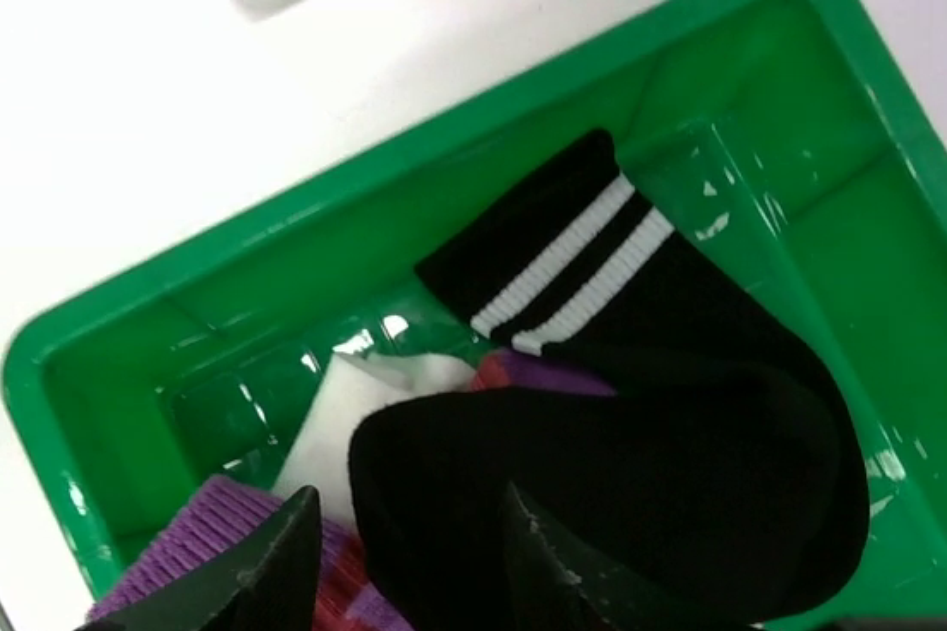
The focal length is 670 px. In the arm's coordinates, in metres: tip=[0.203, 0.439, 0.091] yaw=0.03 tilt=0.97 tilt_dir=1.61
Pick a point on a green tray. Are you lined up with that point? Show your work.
Green tray: pixel (767, 119)
Spot straight below the gripper: (410, 506)
Offset right in the picture ~ 0.111 m
Offset up in the picture ~ 0.117 m
Picture right, in the arm's axes = (cos(yaw), sin(yaw)) = (cos(0.03), sin(0.03)) = (1.000, 0.030)
Picture up, in the arm's axes = (-sin(yaw), cos(yaw)) = (-0.030, 1.000)
Move = offset right * picture right + offset up * picture up = 0.111 * (1.000, 0.030) + 0.117 * (-0.030, 1.000) = (0.107, 0.120) m
Goal = tip + move = (0.203, 0.439) + (0.107, 0.120) = (0.310, 0.559) m
Distance to move = sqrt(0.107**2 + 0.120**2) = 0.161 m
Lined up (within 0.02 m)? 0.161 >= 0.02, so no
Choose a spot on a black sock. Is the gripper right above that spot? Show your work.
Black sock: pixel (714, 479)
Spot straight below the gripper: (410, 506)
Offset right in the picture ~ 0.087 m
Offset up in the picture ~ 0.005 m
Picture right, in the arm's axes = (cos(yaw), sin(yaw)) = (cos(0.03), sin(0.03)) = (1.000, 0.030)
Picture up, in the arm's axes = (-sin(yaw), cos(yaw)) = (-0.030, 1.000)
Move = offset right * picture right + offset up * picture up = 0.087 * (1.000, 0.030) + 0.005 * (-0.030, 1.000) = (0.087, 0.008) m
Goal = tip + move = (0.203, 0.439) + (0.087, 0.008) = (0.290, 0.447) m
Distance to move = sqrt(0.087**2 + 0.008**2) = 0.087 m
Lined up (within 0.02 m)? 0.087 >= 0.02, so no
